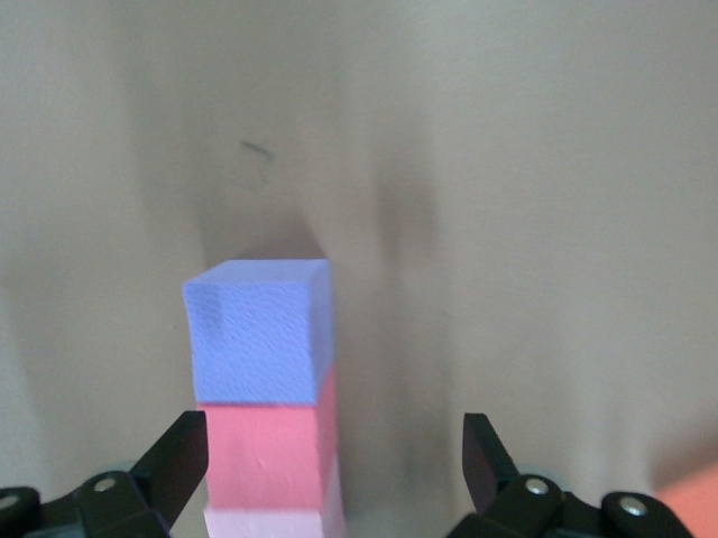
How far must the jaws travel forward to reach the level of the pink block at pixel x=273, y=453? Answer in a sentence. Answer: The remaining forward travel before the fingers are even with the pink block at pixel x=273, y=453 is 4.8 cm.
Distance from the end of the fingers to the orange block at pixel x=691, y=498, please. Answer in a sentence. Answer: The Euclidean distance from the gripper fingertips to the orange block at pixel x=691, y=498 is 24.5 cm.
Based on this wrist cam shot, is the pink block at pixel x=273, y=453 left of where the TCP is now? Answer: yes
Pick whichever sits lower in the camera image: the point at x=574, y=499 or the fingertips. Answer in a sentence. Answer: In the camera image, the point at x=574, y=499 appears lower than the fingertips.
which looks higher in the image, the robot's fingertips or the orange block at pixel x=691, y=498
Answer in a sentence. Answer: In the image, the robot's fingertips appear higher than the orange block at pixel x=691, y=498.
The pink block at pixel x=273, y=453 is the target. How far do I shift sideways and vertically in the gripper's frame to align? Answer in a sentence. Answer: The in-plane displacement from the gripper axis to the pink block at pixel x=273, y=453 amounts to 3.4 cm to the left and 3.1 cm down.
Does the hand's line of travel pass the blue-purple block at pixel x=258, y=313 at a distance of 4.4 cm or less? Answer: no
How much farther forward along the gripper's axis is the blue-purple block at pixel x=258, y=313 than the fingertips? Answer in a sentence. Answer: The approach depth from the fingertips to the blue-purple block at pixel x=258, y=313 is about 3.7 cm.
